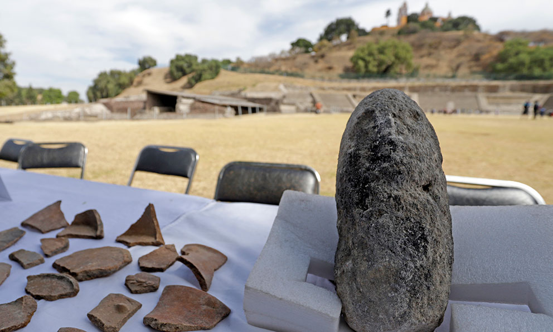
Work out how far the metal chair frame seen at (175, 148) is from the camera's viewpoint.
approx. 2274 mm
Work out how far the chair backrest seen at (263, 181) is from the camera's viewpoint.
approx. 1876 mm
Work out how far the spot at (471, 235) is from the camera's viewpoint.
approx. 1033 mm
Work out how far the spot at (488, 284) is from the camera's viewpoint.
approx. 949 mm
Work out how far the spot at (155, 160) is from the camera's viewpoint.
approx. 2285 mm
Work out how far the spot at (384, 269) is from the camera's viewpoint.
approx. 842 mm
